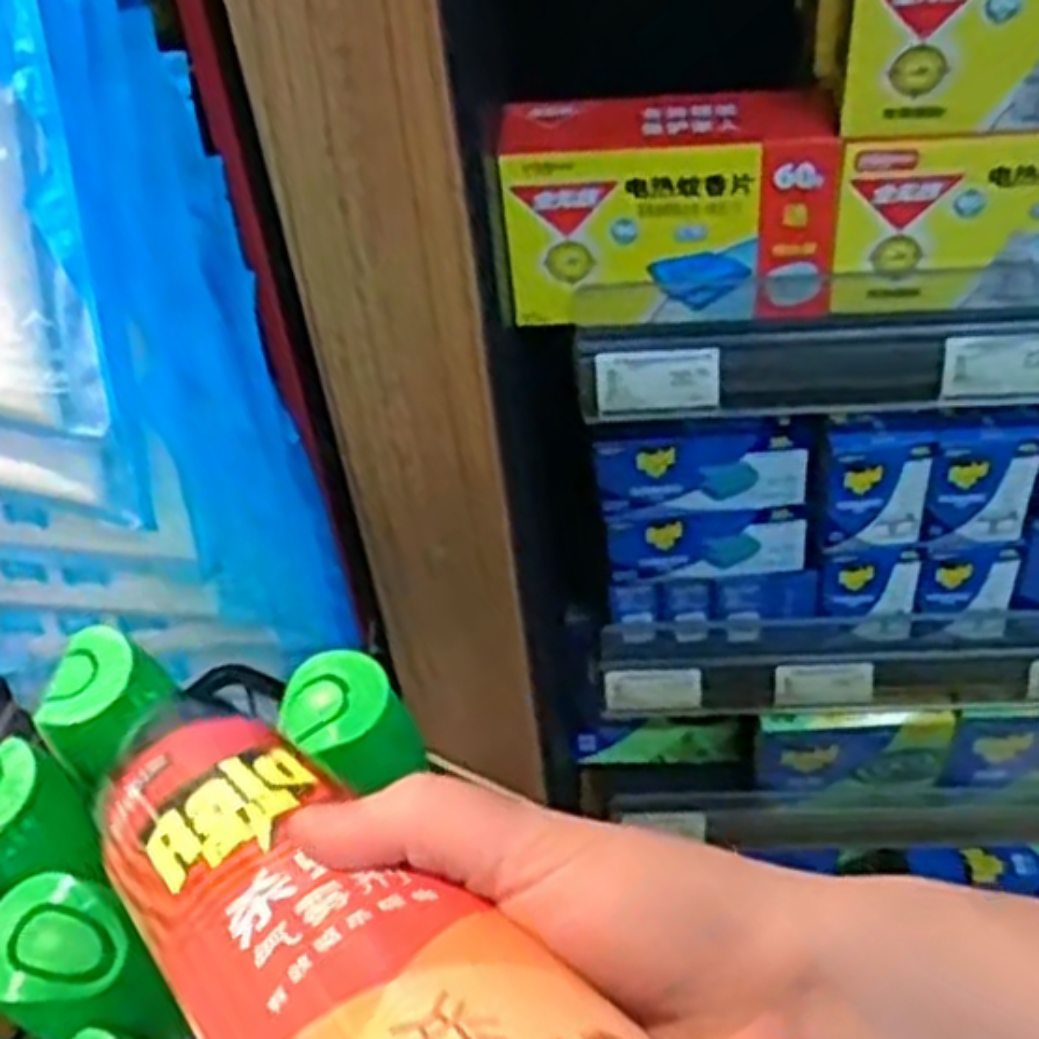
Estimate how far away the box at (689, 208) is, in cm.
65.2
